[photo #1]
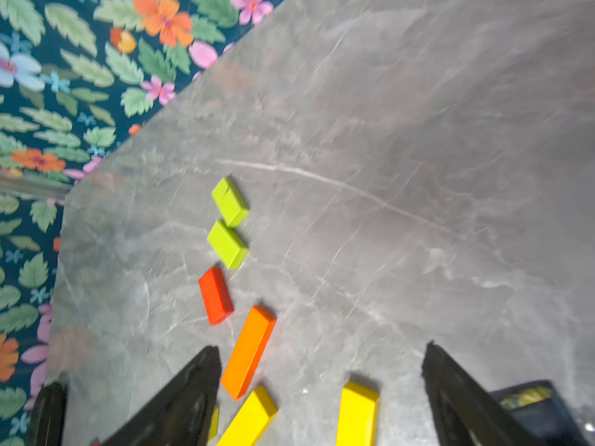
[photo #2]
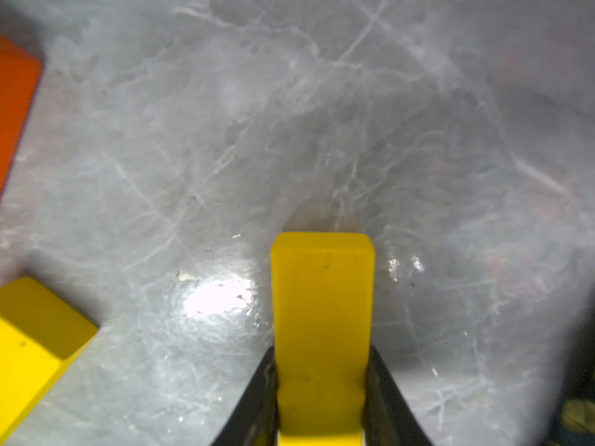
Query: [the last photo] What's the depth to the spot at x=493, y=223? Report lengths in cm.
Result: 7.9 centimeters from the camera.
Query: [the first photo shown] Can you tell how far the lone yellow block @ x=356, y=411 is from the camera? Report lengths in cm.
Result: The lone yellow block @ x=356, y=411 sits about 20.9 centimeters away.
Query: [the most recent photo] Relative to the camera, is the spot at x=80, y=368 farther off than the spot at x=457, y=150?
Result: Yes
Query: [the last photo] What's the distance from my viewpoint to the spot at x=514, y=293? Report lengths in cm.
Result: Roughly 8.4 centimeters from the viewpoint.
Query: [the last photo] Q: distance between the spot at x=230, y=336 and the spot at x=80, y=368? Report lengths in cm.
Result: That's roughly 6.0 centimeters.
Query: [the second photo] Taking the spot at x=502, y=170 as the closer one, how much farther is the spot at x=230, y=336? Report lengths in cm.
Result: Looks like 2.1 centimeters.
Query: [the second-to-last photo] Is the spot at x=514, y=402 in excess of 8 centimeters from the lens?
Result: Yes
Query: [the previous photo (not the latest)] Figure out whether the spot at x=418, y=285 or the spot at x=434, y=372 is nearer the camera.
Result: The spot at x=434, y=372 is closer.
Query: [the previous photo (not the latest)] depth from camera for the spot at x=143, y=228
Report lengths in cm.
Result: Approximately 46.4 centimeters.
